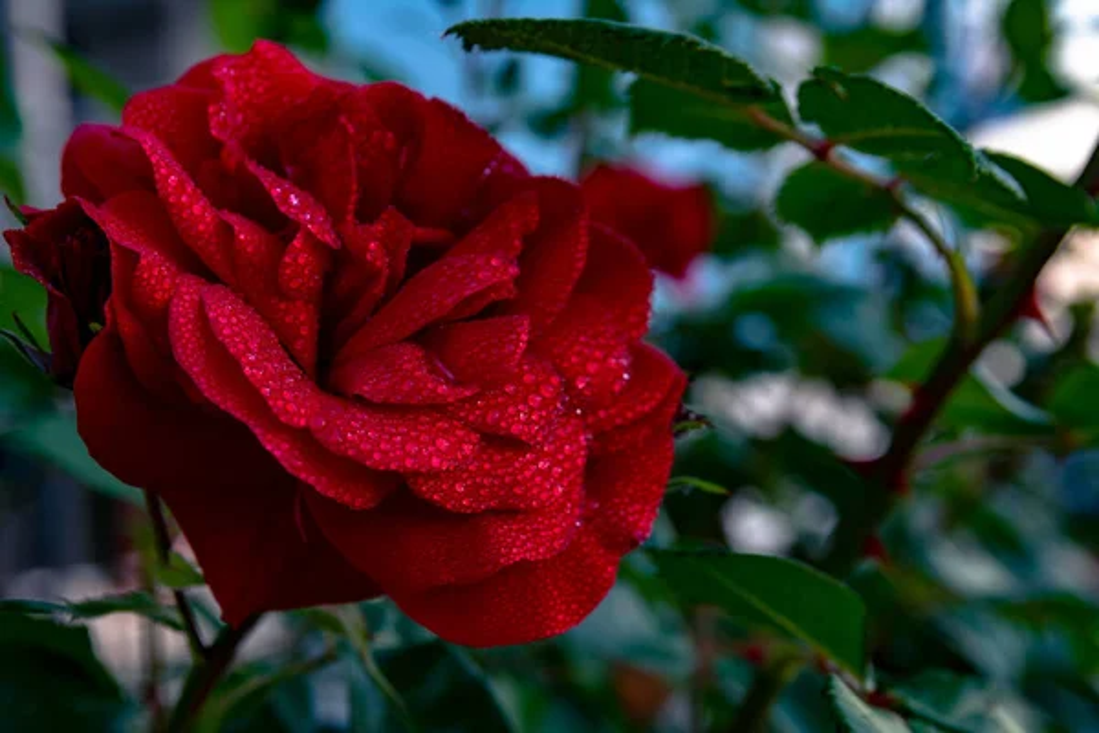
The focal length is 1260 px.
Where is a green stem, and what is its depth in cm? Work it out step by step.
Pixel: (903, 209)
Edges: (753, 107), (979, 305)
Size in pixels = sqrt((979 - 753)**2 + (305 - 107)**2) = 300 px
Actual size ~ 5.0 cm
Distance = focal length * actual size / size in pixels = 1260 * 5.0 / 300 = 21.0 cm
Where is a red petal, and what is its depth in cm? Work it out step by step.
Pixel: (211, 493)
Edges: (83, 365), (354, 600)
Size in pixels = sqrt((354 - 83)**2 + (600 - 365)**2) = 359 px
Actual size ~ 4.3 cm
Distance = focal length * actual size / size in pixels = 1260 * 4.3 / 359 = 15.1 cm
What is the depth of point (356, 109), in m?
0.164
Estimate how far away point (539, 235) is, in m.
0.171
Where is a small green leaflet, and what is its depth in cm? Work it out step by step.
Pixel: (625, 52)
Edges: (453, 26), (772, 85)
Size in pixels = sqrt((772 - 453)**2 + (85 - 26)**2) = 324 px
Actual size ~ 4.2 cm
Distance = focal length * actual size / size in pixels = 1260 * 4.2 / 324 = 16.3 cm
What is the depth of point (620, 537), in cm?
15.8
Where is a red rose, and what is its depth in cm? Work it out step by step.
Pixel: (652, 215)
Edges: (585, 176), (707, 246)
Size in pixels = sqrt((707 - 585)**2 + (246 - 176)**2) = 141 px
Actual size ~ 4.4 cm
Distance = focal length * actual size / size in pixels = 1260 * 4.4 / 141 = 39.3 cm
